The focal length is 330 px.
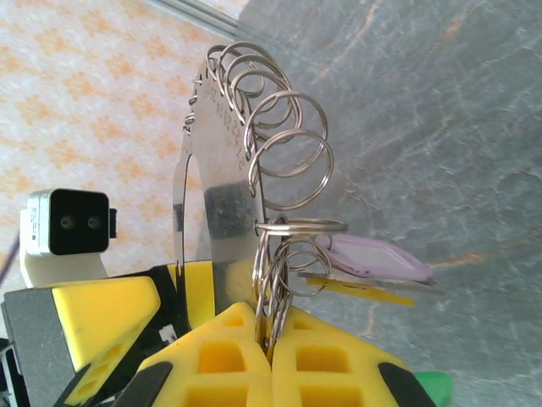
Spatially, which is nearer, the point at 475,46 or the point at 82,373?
the point at 82,373

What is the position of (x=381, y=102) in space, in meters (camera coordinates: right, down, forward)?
(0.095, -0.088, 0.294)

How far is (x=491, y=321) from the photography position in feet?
0.60

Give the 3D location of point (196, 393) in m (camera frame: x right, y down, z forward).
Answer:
(-0.014, 0.034, 0.058)

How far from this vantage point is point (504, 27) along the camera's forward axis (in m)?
0.21

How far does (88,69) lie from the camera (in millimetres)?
674

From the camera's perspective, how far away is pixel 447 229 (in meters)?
0.22

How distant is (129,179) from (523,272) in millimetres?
691

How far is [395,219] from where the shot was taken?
0.837 ft

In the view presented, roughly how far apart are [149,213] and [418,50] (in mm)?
612

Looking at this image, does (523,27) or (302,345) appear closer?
(302,345)

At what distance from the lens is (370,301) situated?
260 millimetres

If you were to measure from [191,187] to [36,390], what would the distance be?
2.097 ft

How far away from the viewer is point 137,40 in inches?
28.51

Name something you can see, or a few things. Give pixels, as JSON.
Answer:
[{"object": "keyring", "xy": [222, 195]}]

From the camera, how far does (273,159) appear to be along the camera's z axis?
457 mm

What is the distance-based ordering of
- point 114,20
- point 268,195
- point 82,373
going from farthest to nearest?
point 114,20, point 268,195, point 82,373

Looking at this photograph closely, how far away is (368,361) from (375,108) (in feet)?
0.89
